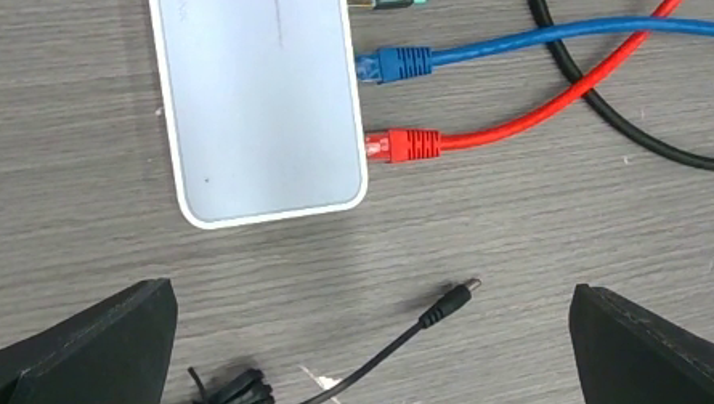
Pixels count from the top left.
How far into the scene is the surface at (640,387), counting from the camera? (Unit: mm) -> Approx. 108 mm.
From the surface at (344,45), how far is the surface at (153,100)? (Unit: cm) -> Approx. 7.5 cm.
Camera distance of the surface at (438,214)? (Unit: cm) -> Approx. 29.3 cm.
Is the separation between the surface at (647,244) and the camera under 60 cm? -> Yes.
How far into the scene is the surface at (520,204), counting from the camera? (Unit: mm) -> Approx. 301 mm.
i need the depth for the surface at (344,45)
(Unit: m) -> Approx. 0.257 m.
